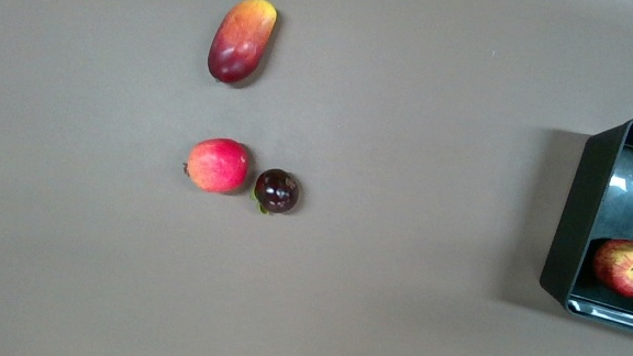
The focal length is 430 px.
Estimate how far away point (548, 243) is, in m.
0.598
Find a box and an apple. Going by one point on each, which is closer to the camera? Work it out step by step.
Box: at (626, 187), depth ≈ 58.2 cm
Apple: at (626, 266), depth ≈ 52.8 cm
Depths: 52.8 < 58.2
Closer to the camera: apple
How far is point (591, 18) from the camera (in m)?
0.564
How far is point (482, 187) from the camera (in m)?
0.596
